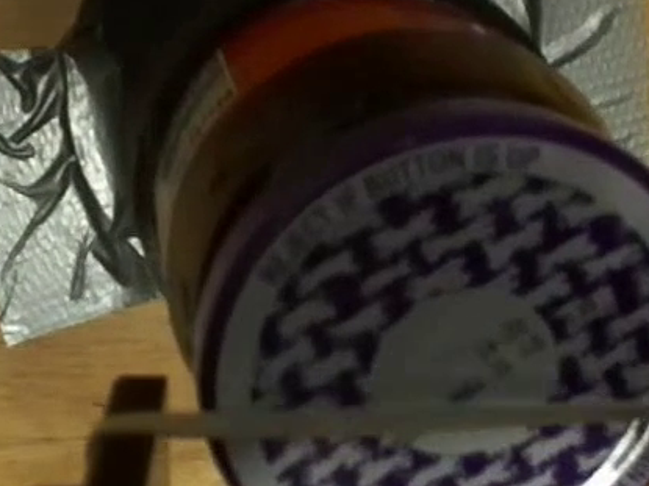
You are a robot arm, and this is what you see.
### Taking 20 cm as the threshold, is point (637,271) beyond it from the camera?
Options: No | Yes
No

### Compute the depth of point (502,344) in camera coordinates.
Options: 6.9 cm | 14.9 cm | 32.4 cm
14.9 cm

### If I'm looking through this camera, how far away is point (543,33)?
Options: 26.8 cm | 47.9 cm | 15.0 cm | 8.4 cm
26.8 cm

### Camera distance of point (202,383)?
Options: 3.7 cm | 1.9 cm | 7.3 cm | 14.6 cm
14.6 cm

### what is distance of point (620,455) to the camera
Options: 8.7 cm | 4.9 cm | 15.7 cm
15.7 cm

### How far from the camera would you say point (213,410) is?
Options: 5.9 cm | 14.7 cm | 23.0 cm | 9.3 cm
14.7 cm

### Point (46,55): more than 20 cm from the lens or not?
Options: No | Yes
Yes

### What's the length of the vector from point (46,55) to point (502,344)?
Options: 26.8 cm | 50.3 cm | 14.3 cm | 7.6 cm
14.3 cm

